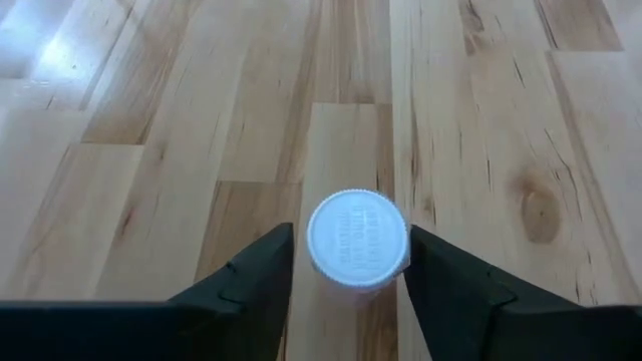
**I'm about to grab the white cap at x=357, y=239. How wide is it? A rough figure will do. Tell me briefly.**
The white cap at x=357, y=239 is roughly 1 inch across.

